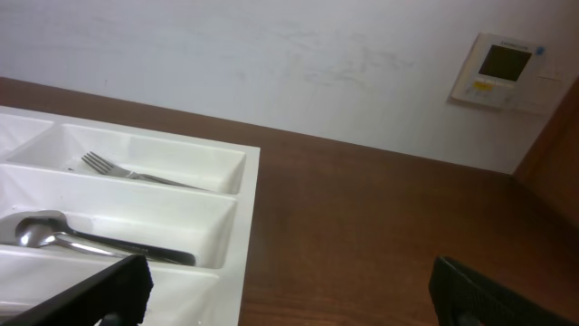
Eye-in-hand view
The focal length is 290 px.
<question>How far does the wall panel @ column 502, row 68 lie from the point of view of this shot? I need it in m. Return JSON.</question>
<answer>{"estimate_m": 0.551}</answer>
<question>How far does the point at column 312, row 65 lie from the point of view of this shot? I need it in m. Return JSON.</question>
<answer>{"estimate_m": 0.561}</answer>
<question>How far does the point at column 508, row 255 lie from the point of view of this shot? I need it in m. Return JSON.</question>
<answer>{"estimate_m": 0.405}</answer>
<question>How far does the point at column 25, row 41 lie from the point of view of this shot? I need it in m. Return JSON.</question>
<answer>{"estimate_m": 0.548}</answer>
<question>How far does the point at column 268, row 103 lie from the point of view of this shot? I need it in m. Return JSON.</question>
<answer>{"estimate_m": 0.599}</answer>
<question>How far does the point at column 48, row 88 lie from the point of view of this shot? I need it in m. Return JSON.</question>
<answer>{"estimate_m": 0.566}</answer>
